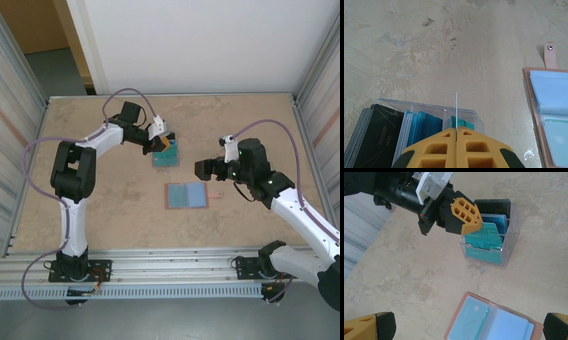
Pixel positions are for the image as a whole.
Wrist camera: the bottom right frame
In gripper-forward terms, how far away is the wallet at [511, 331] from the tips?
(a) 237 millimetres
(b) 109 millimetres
b
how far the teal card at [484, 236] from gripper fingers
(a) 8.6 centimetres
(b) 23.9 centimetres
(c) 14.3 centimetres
b
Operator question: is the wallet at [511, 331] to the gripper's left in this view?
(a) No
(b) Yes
a
